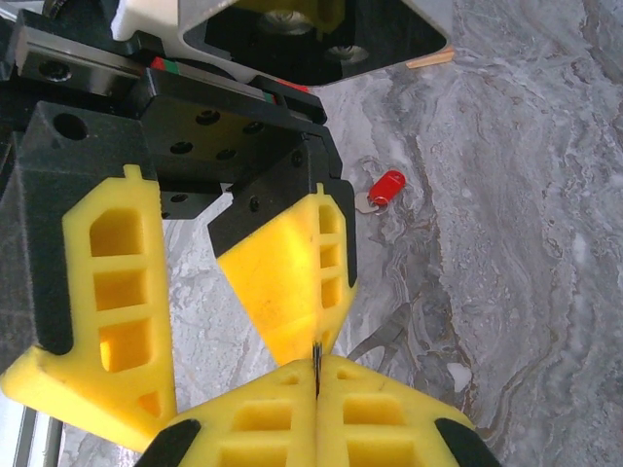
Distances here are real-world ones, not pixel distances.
[request] Measure how far the point at (515, 16) and the point at (243, 331) are from each other.
[reply] 58.2cm.
[request] Who's closer to the camera, the point at (523, 183) or the point at (243, 331)?
[reply] The point at (243, 331).
[request] Find the distance between the point at (515, 16) and the camera.
[reply] 54.8cm.
[request] Check which of the point at (136, 138) and the point at (604, 361) is farther from the camera.
[reply] The point at (604, 361).
[request] depth from camera for the point at (325, 341)
[reply] 12.7cm.
[request] Looking at this photo, what's the depth of the point at (187, 283)?
[reply] 32.0cm.
